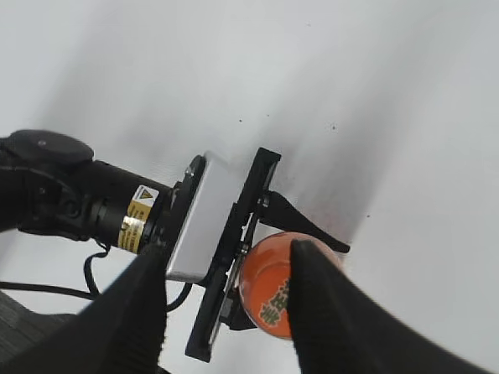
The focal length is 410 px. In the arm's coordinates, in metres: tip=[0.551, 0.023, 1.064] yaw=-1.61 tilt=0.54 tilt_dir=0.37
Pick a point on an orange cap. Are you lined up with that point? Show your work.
Orange cap: pixel (265, 274)
Where the gripper would land: (267, 246)
Error right in the image ≈ 0.003 m
Error up in the image ≈ -0.010 m
Image right, in the arm's axes = (cos(yaw), sin(yaw)) = (cos(-1.61), sin(-1.61)) = (-0.039, -0.999)
Image up, in the arm's axes = (-sin(yaw), cos(yaw)) = (0.999, -0.039)
Move = error right × image right + error up × image up = 0.003 × (-0.039, -0.999) + (-0.010) × (0.999, -0.039) = (-0.010, -0.003) m
New position = tip + move = (0.551, 0.023) + (-0.010, -0.003) = (0.541, 0.020) m
Distance to move = √((-0.010)² + (-0.003)²) = 0.010 m
Lined up (within 0.02 m)? 0.010 < 0.02, so yes
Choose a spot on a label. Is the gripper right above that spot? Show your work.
Label: pixel (145, 196)
Where the gripper would land: (267, 246)
Error right in the image ≈ -0.090 m
Error up in the image ≈ 0.028 m
Image right, in the arm's axes = (cos(yaw), sin(yaw)) = (cos(-1.61), sin(-1.61)) = (-0.039, -0.999)
Image up, in the arm's axes = (-sin(yaw), cos(yaw)) = (0.999, -0.039)
Move = error right × image right + error up × image up = -0.090 × (-0.039, -0.999) + 0.028 × (0.999, -0.039) = (0.031, 0.089) m
New position = tip + move = (0.551, 0.023) + (0.031, 0.089) = (0.582, 0.112) m
Distance to move = √(0.031² + 0.089²) = 0.094 m
Lined up (within 0.02 m)? 0.094 ≥ 0.02, so no
